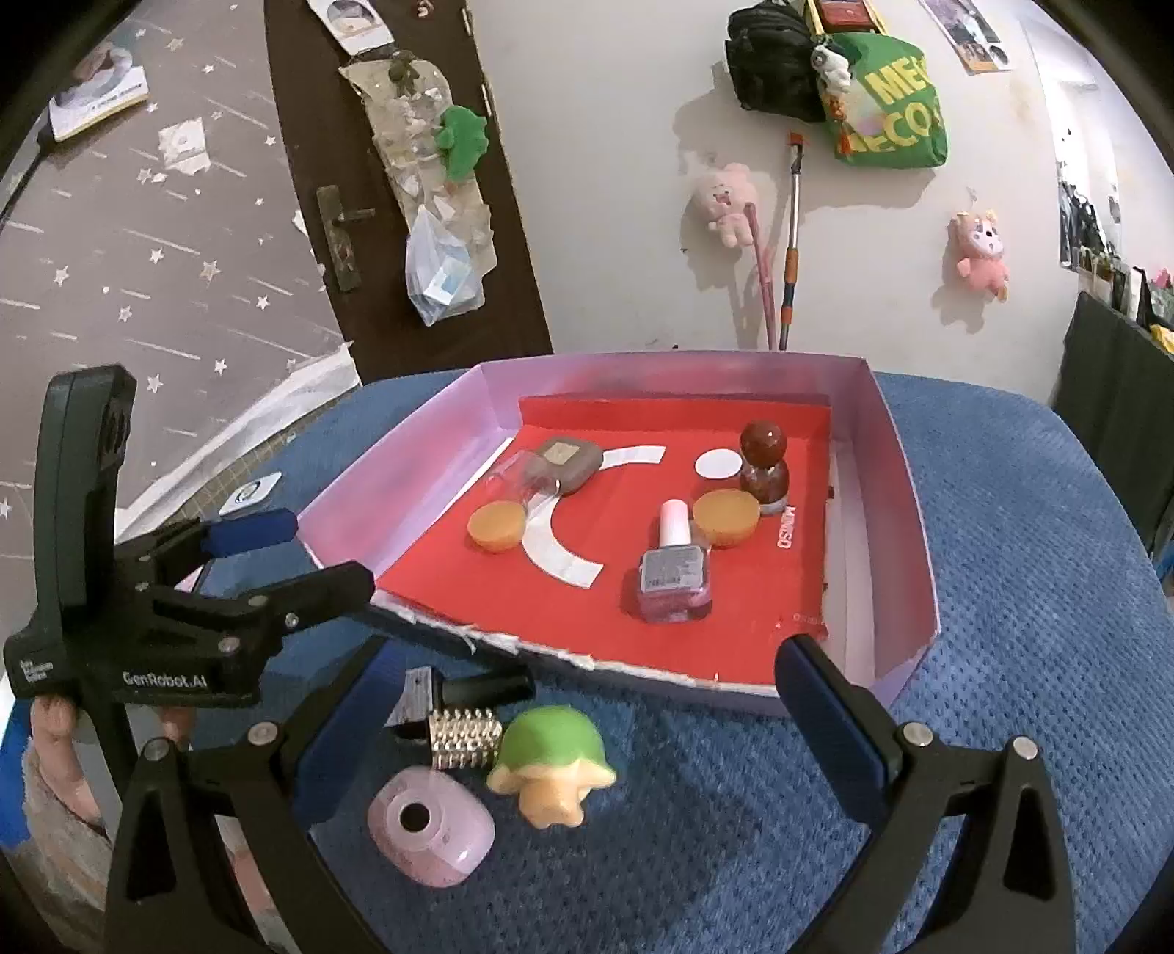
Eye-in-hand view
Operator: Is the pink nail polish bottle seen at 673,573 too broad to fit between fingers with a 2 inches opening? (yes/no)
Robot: No.
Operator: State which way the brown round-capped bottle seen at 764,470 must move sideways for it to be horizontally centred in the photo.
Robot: left
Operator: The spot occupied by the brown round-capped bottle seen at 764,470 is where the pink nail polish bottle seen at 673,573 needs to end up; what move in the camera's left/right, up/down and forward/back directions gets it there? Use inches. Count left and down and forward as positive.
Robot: -2.3, -2.0, +1.2
